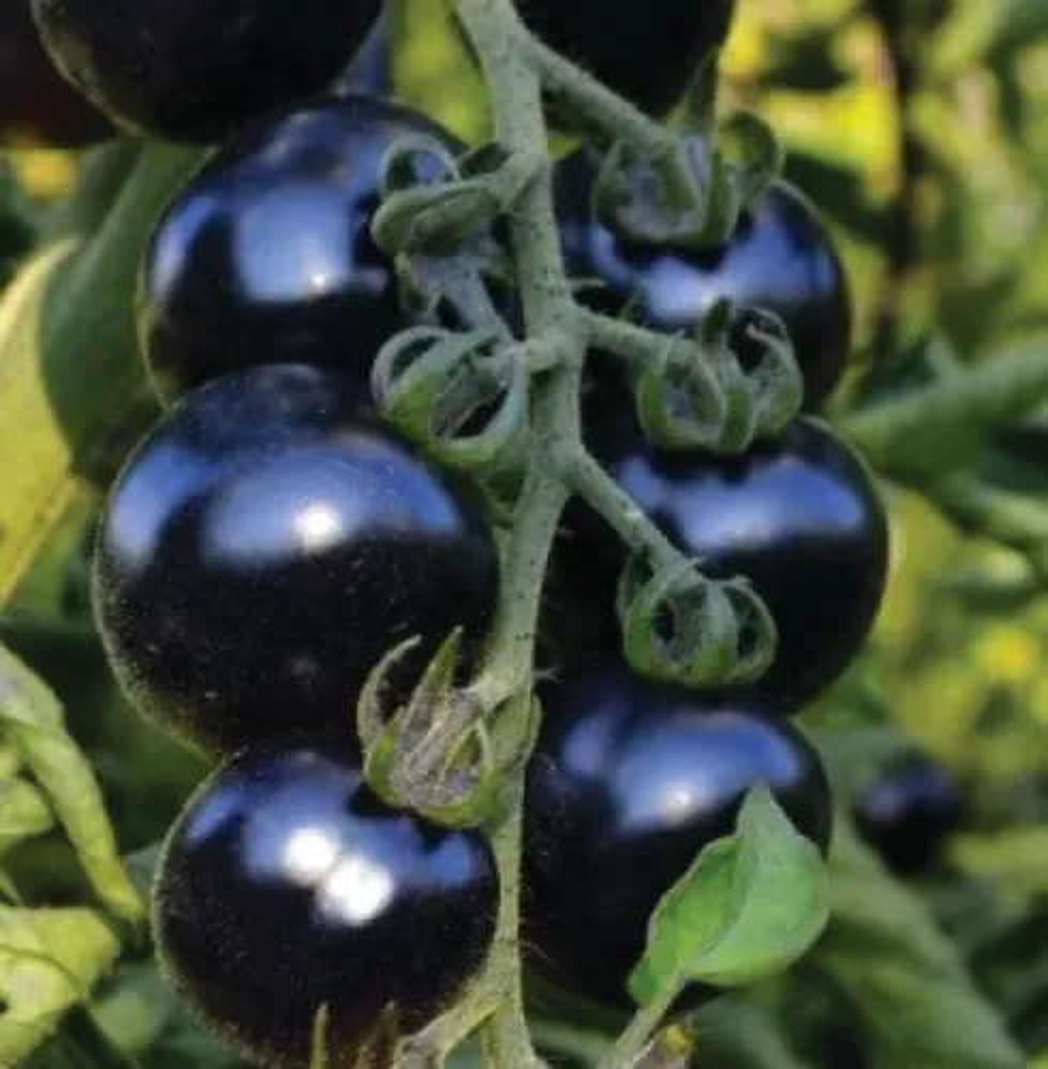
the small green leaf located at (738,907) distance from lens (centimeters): 39.6
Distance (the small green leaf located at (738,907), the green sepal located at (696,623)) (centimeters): 3.5
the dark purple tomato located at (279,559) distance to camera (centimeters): 40.3
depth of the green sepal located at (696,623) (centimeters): 41.9
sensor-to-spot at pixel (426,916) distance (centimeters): 39.0
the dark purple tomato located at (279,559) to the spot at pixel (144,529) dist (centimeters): 1.6
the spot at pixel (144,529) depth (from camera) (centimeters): 41.1
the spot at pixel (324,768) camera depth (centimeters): 39.7
